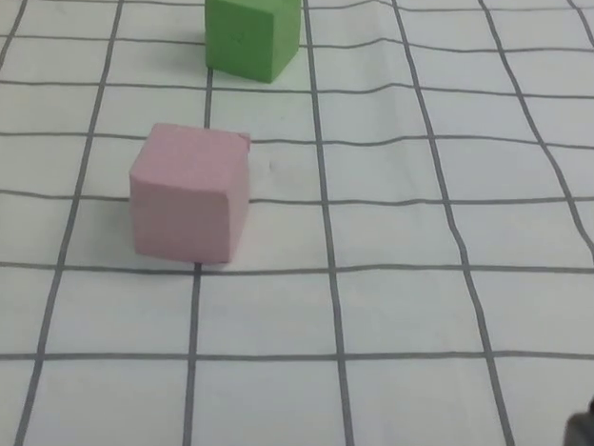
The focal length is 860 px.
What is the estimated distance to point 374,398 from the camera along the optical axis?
26.7 centimetres

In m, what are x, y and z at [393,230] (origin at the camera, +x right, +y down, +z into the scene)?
(0.037, 0.003, 0.328)

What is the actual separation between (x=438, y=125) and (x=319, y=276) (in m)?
0.109

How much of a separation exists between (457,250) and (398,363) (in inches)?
2.41

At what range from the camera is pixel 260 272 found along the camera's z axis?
30.8 cm

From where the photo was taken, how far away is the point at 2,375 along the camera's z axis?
0.878 feet

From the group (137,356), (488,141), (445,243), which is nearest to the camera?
(137,356)

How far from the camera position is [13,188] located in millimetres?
335

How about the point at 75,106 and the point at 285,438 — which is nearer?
the point at 285,438

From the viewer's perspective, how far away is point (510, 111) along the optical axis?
391 mm

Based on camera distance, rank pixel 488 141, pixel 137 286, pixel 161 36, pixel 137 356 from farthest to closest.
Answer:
1. pixel 161 36
2. pixel 488 141
3. pixel 137 286
4. pixel 137 356

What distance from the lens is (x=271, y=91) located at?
1.302ft

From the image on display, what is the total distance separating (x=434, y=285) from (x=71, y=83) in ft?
0.635

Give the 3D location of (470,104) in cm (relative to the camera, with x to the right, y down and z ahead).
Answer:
(7.8, -5.3, 39.5)

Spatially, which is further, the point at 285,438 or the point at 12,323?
the point at 12,323

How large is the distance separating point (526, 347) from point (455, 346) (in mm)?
23

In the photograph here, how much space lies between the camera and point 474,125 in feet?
1.251

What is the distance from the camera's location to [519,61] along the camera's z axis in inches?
16.72

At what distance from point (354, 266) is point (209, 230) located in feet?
0.178

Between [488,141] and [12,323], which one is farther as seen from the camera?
[488,141]

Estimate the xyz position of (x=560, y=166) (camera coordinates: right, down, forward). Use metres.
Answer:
(0.109, -0.023, 0.362)

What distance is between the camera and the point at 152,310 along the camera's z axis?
0.291 metres

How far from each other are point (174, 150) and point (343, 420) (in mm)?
110
